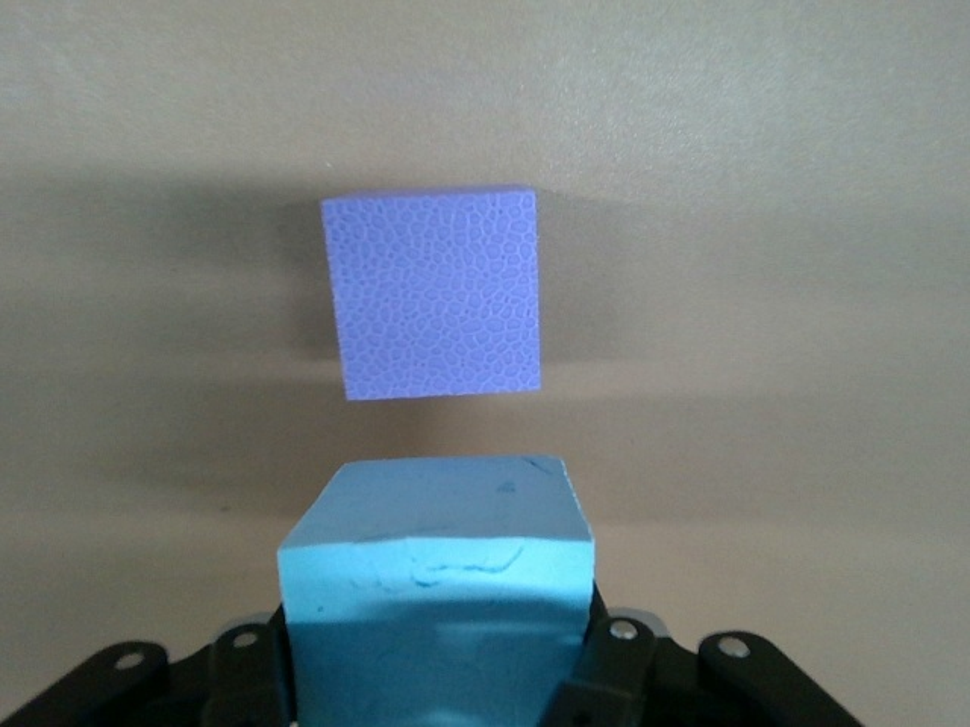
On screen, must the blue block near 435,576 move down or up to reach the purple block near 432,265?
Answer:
Up
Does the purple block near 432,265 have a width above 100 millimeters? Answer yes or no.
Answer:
No
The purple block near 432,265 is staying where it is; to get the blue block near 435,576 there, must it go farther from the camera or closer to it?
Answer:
Farther
